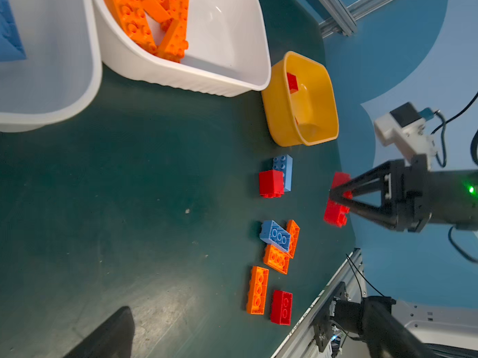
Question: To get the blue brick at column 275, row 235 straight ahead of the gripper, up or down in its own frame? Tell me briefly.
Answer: Move down.

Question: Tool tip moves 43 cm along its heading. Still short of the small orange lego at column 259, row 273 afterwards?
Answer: nope

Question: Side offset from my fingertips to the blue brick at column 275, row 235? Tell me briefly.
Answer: It comes to 4.4 cm right.

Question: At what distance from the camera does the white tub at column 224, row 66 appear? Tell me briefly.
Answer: I'd estimate 36.3 cm.

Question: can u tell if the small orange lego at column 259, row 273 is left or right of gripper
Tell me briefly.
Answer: Easy: right.

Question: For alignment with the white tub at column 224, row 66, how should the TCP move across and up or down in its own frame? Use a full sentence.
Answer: It's 3.9 cm left and 6.6 cm up in the gripper's frame.

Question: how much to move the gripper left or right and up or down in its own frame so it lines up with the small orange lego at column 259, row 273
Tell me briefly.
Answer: Shift 1.5 cm right and 20.8 cm down.

